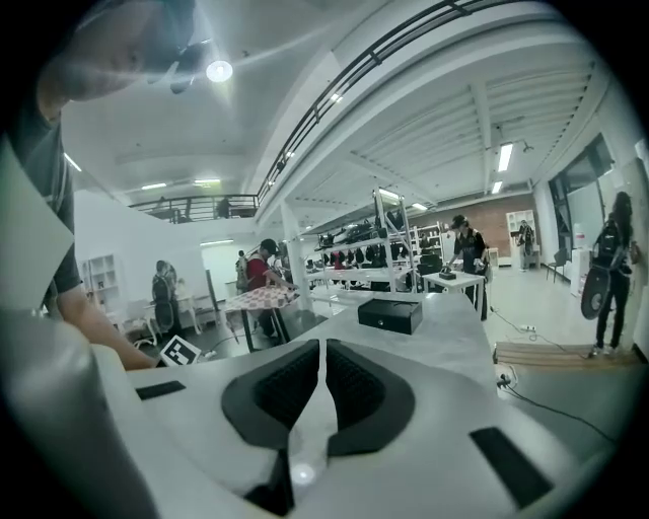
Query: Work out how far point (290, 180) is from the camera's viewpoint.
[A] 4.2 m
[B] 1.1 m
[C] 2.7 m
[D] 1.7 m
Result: C
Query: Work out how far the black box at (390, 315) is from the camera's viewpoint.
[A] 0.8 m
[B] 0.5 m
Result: B
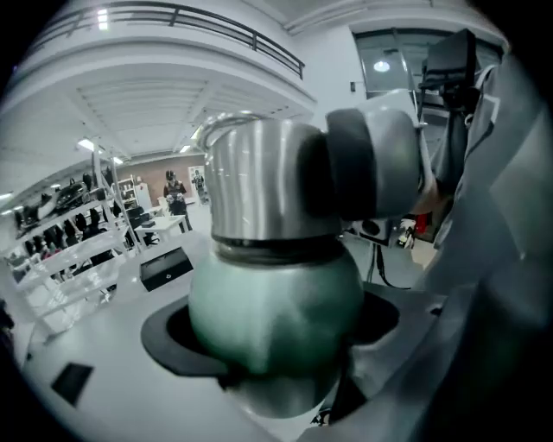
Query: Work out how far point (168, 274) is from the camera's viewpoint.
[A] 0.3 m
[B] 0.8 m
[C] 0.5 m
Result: C
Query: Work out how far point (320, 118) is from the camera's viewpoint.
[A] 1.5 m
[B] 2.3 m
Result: B
